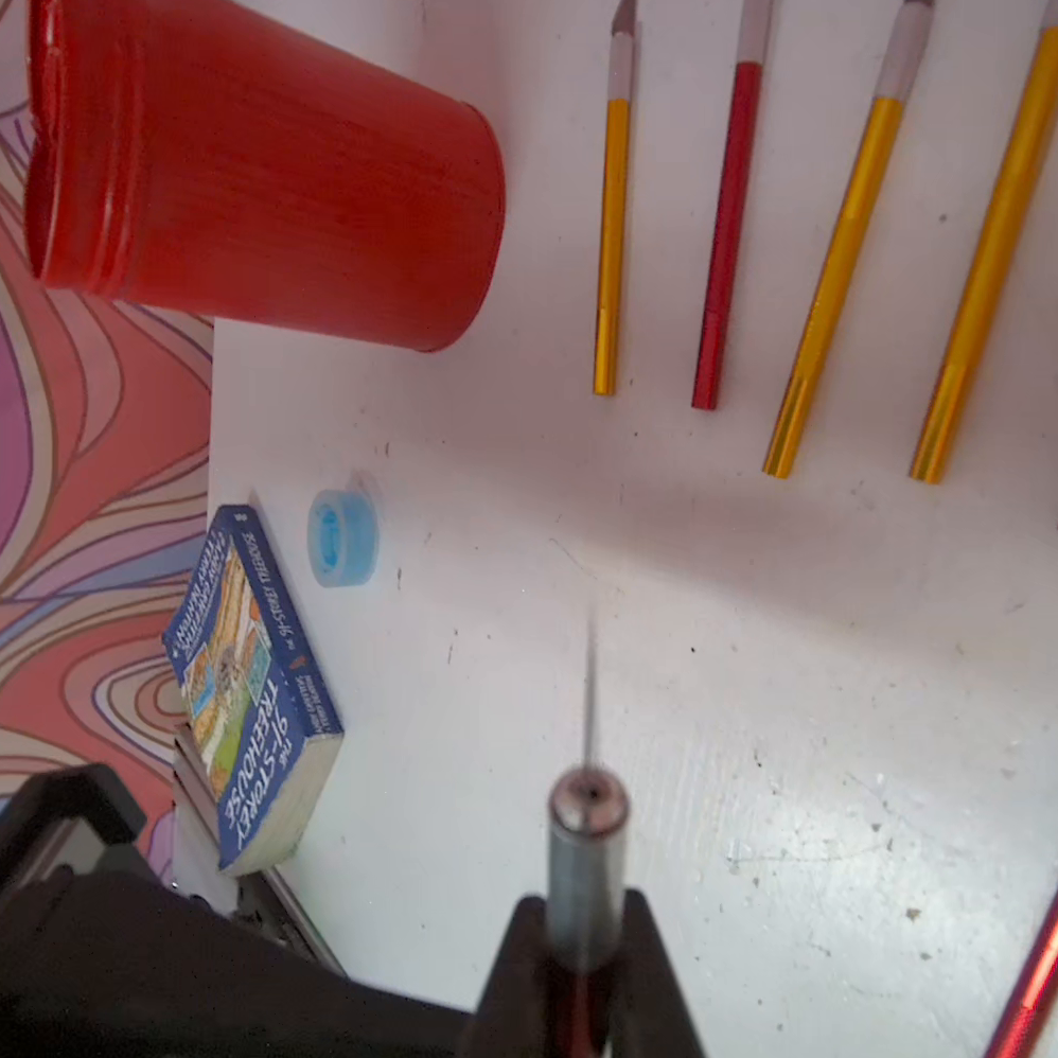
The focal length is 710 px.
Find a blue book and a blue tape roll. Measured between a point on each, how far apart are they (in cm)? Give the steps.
Blue book: at (265, 719), depth ≈ 44.4 cm
Blue tape roll: at (342, 515), depth ≈ 38.5 cm
Gap across the image ≈ 13.6 cm
Depth gap = 44.4 - 38.5 = 5.9 cm
Total distance = √(gap across the image² + depth gap²) = √(13.6² + 5.9²) = 14.8 cm
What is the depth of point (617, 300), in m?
0.254
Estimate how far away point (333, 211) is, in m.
0.258
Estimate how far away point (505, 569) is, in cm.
30.9
